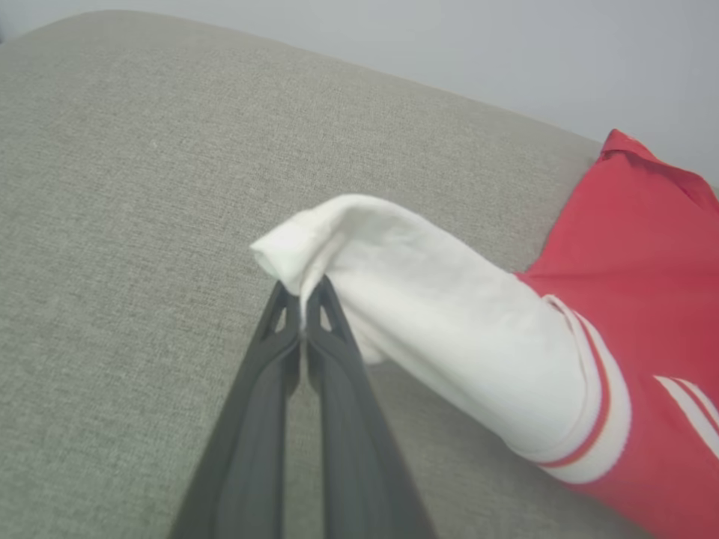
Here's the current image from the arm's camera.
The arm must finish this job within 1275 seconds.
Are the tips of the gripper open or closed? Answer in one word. Closed
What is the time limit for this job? 1275 seconds
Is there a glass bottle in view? No, there isn't.
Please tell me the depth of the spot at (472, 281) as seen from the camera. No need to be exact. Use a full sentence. In this image, the depth of the spot at (472, 281) is roughly 5 inches.
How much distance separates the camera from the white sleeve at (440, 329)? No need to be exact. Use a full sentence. Along the camera's viewing axis, the white sleeve at (440, 329) is 4 inches out.
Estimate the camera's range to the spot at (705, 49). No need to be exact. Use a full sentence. The picture puts the spot at (705, 49) at a depth of 20 inches.
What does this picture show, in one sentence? A dark two-fingered gripper pinches the white part of a red and white garment above a grey, fabric-like surface.
